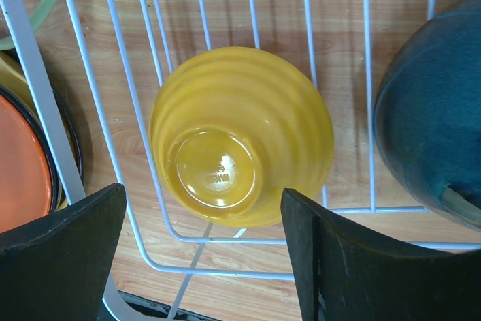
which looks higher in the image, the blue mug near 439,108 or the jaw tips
the blue mug near 439,108
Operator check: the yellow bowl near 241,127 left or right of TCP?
right
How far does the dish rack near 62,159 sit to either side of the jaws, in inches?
2.5 to the left
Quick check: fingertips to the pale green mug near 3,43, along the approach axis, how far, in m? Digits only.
0.092
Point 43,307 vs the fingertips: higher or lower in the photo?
lower
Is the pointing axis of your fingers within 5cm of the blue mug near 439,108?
nope
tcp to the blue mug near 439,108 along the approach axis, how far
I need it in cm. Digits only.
1.1
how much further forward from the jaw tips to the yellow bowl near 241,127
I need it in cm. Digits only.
2.4
